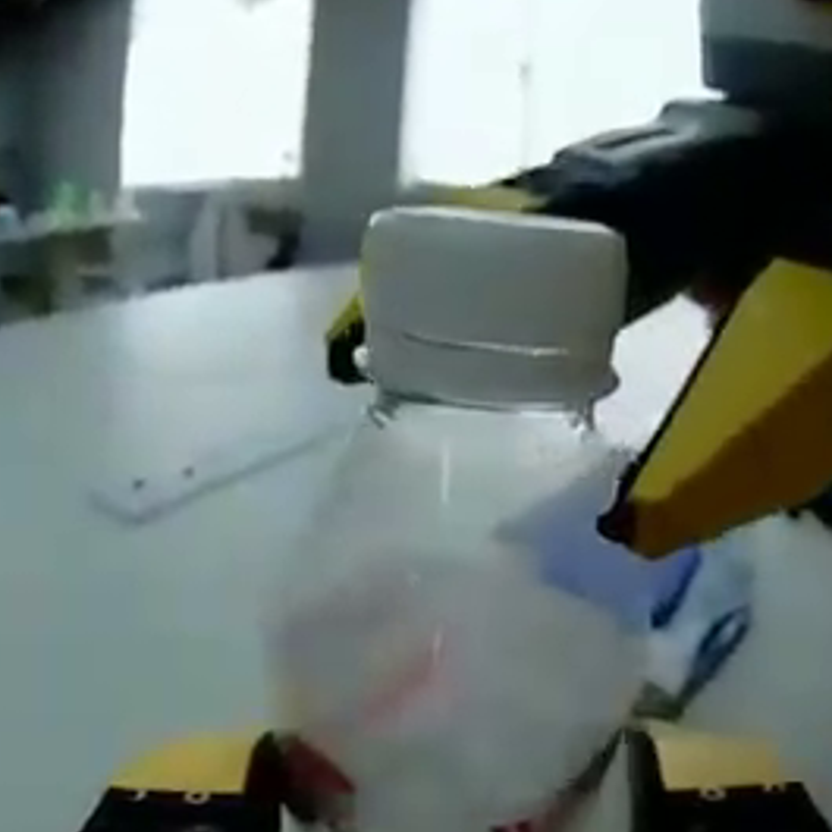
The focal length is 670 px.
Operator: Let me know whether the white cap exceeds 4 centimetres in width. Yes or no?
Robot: no
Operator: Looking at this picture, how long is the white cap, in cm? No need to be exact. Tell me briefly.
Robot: Probably 3 centimetres.
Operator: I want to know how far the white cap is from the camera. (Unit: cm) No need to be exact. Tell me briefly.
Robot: Roughly 7 centimetres.
